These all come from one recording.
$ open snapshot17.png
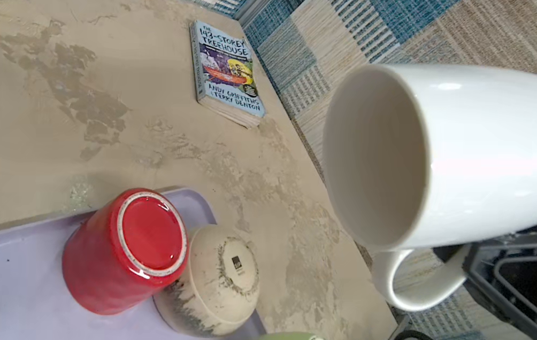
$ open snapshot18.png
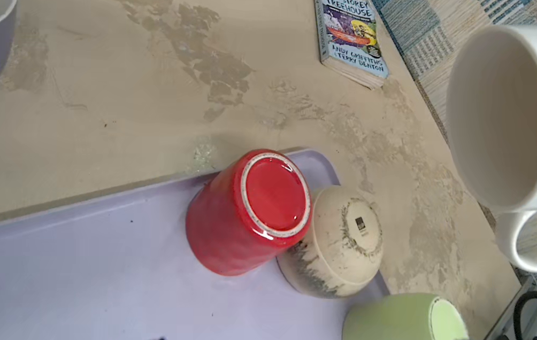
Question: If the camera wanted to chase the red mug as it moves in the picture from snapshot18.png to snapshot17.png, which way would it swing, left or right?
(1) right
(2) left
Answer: 2

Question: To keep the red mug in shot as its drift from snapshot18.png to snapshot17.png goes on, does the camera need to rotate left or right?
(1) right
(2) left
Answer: 2

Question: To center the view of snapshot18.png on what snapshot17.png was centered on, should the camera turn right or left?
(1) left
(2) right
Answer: 2

